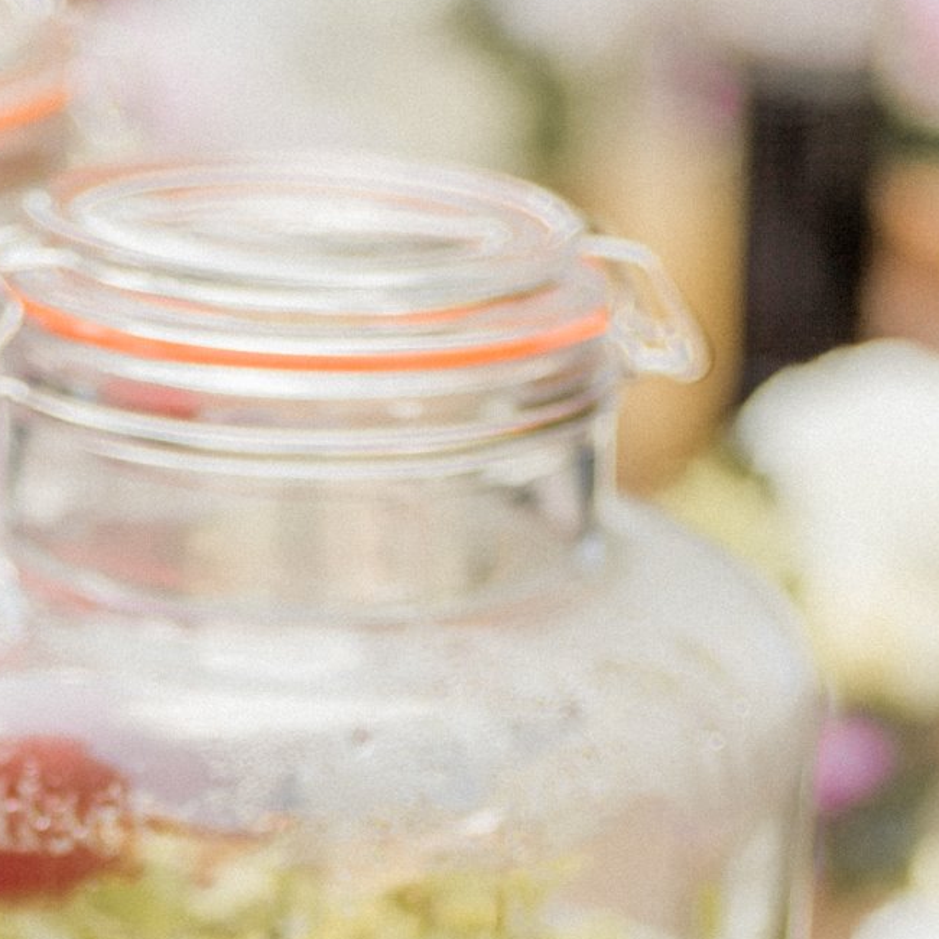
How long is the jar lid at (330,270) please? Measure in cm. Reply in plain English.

Probably 12.6 cm.

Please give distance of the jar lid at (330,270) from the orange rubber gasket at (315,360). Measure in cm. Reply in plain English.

Close to 2.0 cm.

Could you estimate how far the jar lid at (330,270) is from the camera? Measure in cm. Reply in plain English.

It's about 104.7 cm away.

